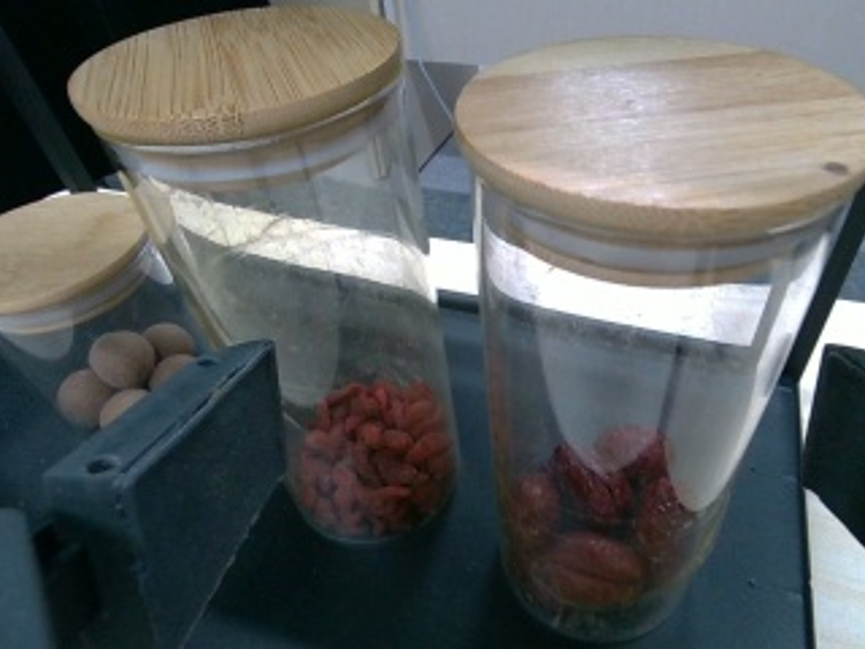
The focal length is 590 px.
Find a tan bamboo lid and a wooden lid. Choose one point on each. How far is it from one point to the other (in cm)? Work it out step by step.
Tan bamboo lid: at (674, 141), depth ~ 8.7 cm
Wooden lid: at (233, 74), depth ~ 11.5 cm
Gap across the image ~ 8.1 cm
Depth gap = 11.5 - 8.7 = 2.8 cm
Straight-line distance = sqrt(gap across the image**2 + depth gap**2) = sqrt(8.1**2 + 2.8**2) = 8.6 cm
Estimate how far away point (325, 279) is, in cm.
13.6
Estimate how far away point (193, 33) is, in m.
0.14
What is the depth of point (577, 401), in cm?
11.2
